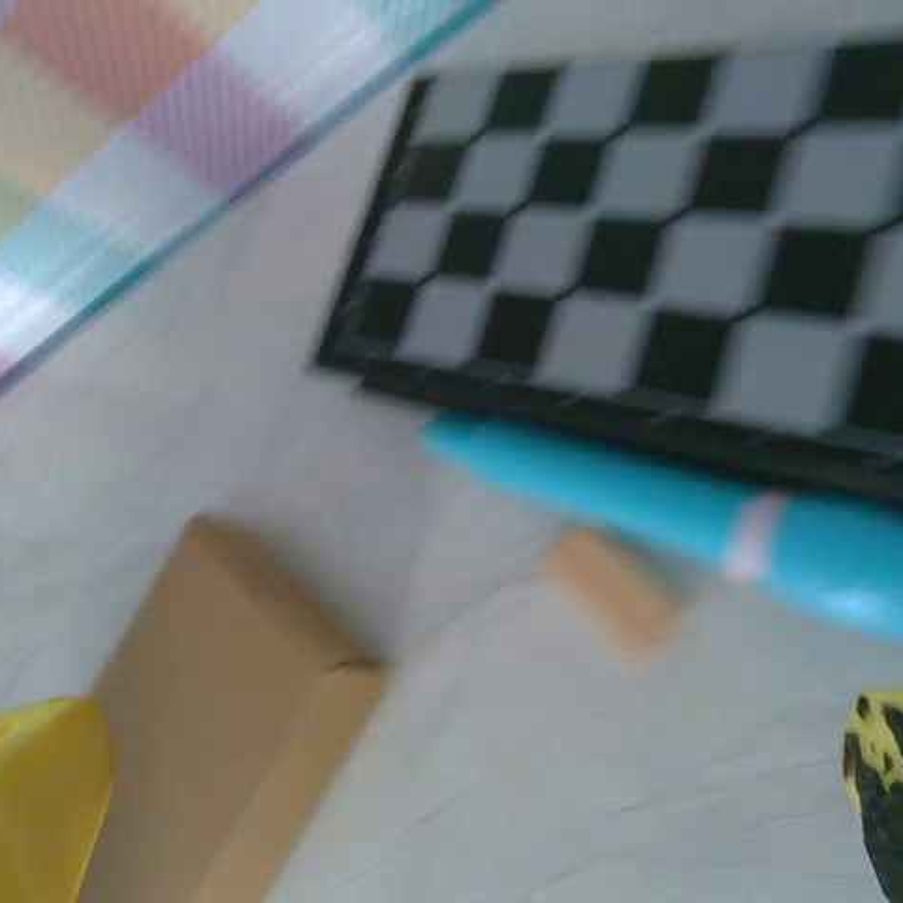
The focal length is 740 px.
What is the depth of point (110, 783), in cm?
9.5
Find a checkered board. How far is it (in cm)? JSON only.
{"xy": [777, 264], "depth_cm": 28.6}
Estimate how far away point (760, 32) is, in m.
0.360
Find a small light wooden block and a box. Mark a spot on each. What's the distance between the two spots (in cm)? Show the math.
Small light wooden block: at (602, 574), depth: about 31.7 cm
Box: at (237, 697), depth: about 36.9 cm
Gap across the image: about 18.6 cm
Depth gap = 36.9 - 31.7 = 5.2 cm
Distance = sqrt(gap across the image^2 + depth gap^2) = sqrt(18.6^2 + 5.2^2) = 19.3 cm
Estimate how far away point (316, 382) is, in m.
0.453
